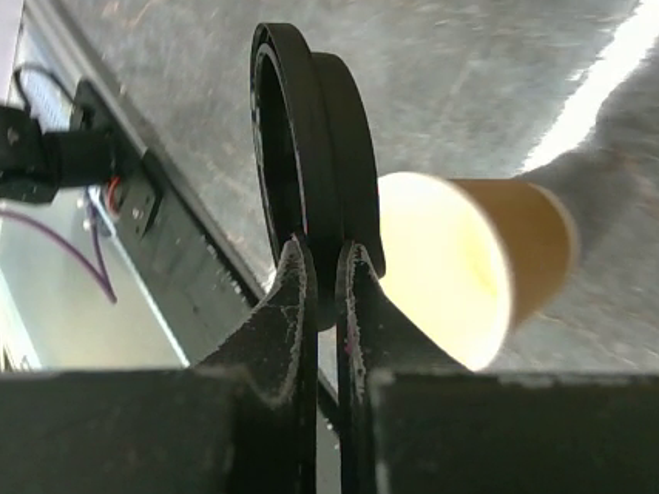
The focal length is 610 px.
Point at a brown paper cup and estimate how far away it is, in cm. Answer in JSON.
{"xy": [471, 267], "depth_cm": 32.9}
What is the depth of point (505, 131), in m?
0.316
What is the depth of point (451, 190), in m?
0.234
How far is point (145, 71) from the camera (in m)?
0.581
